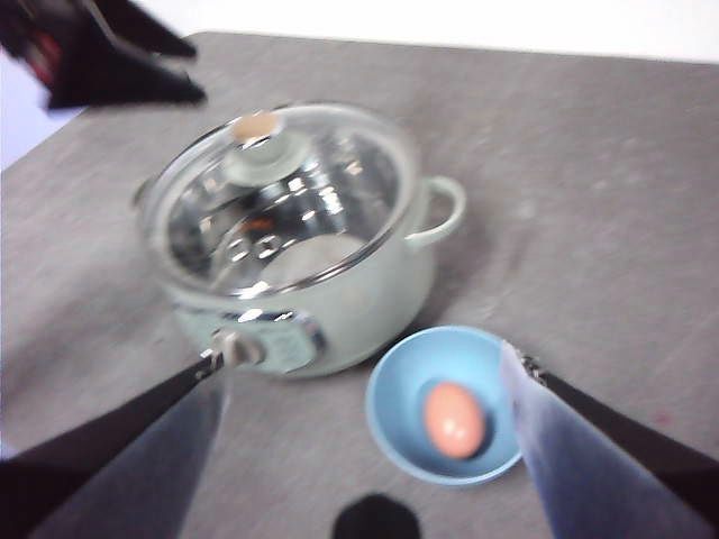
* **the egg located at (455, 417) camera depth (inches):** 14.5
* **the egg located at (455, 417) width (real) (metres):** 0.045
